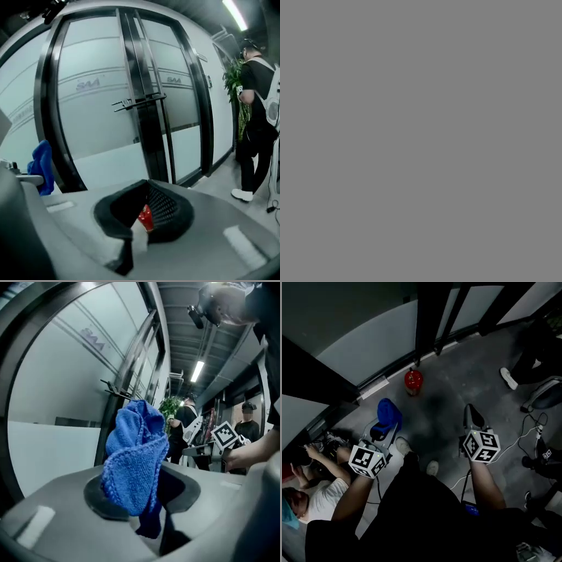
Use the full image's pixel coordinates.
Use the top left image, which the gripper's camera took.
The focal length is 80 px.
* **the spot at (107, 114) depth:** 61 centimeters
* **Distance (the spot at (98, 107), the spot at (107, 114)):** 9 centimeters
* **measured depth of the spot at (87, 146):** 59 centimeters
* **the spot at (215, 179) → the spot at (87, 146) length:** 172 centimeters
